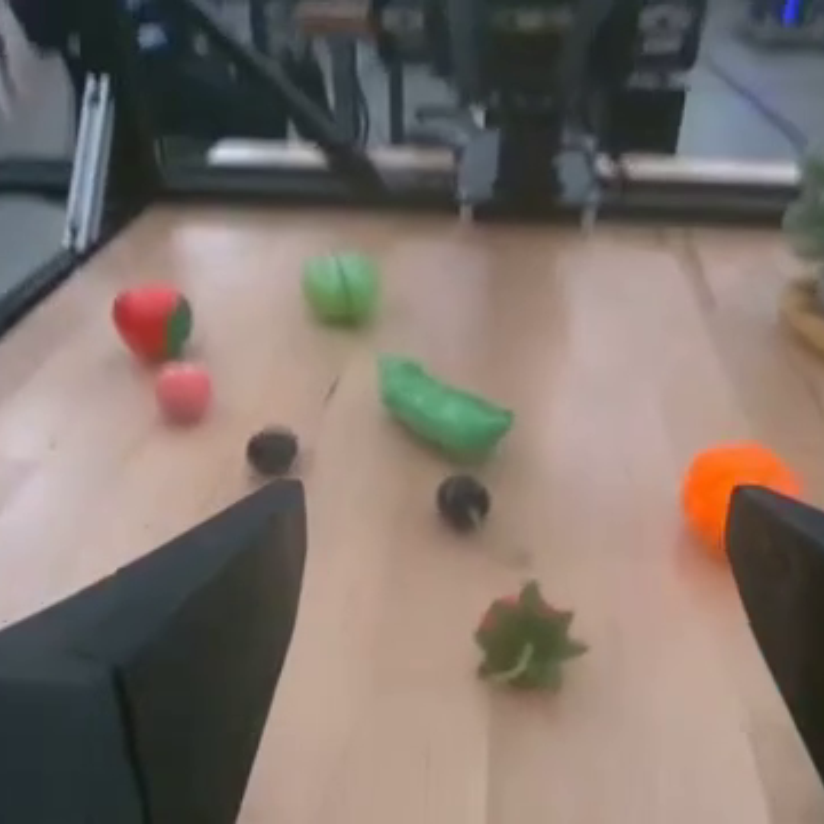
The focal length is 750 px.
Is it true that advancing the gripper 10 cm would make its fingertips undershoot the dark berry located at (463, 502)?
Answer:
yes
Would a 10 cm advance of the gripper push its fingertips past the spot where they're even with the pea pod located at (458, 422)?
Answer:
no
